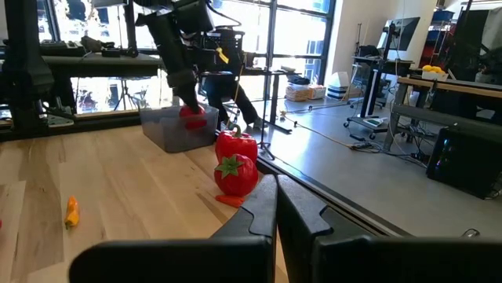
To line the gripper up with the red bell pepper @ (236, 142), it needs to move 5cm to the left.
From the end effector fingertips to the round red tomato @ (236, 172) it is 28cm.
Moving straight along its axis, the tool tip reaches the level of the red bell pepper @ (236, 142) after 32cm.
